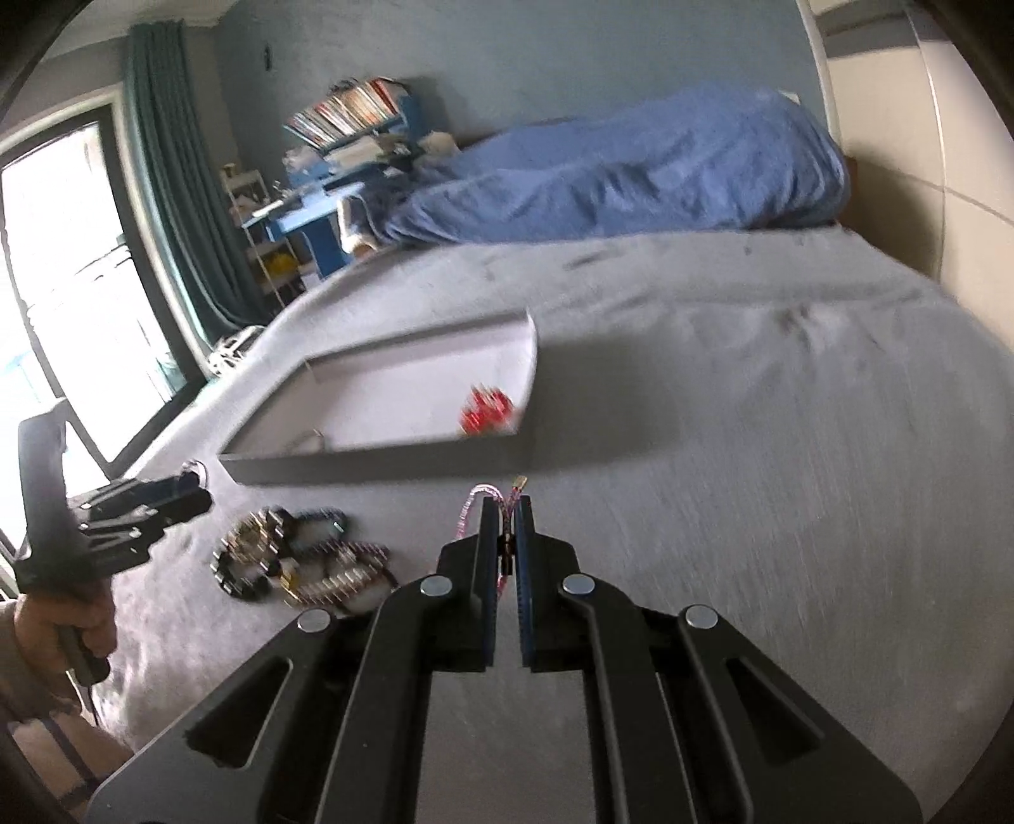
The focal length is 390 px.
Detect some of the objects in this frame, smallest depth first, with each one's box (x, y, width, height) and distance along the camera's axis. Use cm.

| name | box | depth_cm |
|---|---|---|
| beaded bracelet | [281, 540, 116, 66] | 21.5 |
| white box | [219, 312, 318, 172] | 36.8 |
| blue blanket | [353, 86, 496, 157] | 65.8 |
| blue desk | [266, 182, 97, 96] | 143.8 |

